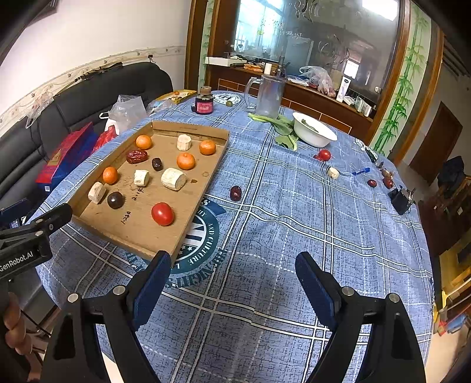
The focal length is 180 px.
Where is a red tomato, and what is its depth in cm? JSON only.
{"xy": [162, 214], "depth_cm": 22.9}
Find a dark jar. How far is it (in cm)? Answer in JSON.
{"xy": [204, 104], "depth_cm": 49.0}
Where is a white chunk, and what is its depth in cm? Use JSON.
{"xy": [333, 173], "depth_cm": 37.8}
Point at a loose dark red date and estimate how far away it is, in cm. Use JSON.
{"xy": [235, 192], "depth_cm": 29.1}
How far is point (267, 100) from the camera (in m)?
0.493
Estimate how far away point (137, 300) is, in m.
0.062
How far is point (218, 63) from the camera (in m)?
0.979
